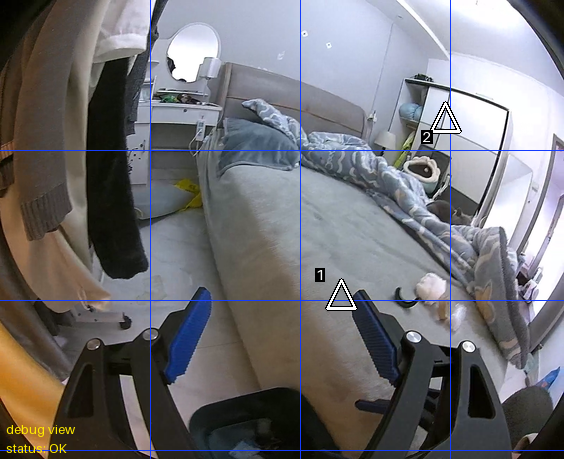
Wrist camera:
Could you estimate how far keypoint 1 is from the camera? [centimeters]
35.6 cm
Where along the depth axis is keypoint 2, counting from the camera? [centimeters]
163.9 cm
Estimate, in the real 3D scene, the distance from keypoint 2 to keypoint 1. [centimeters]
260.3 cm
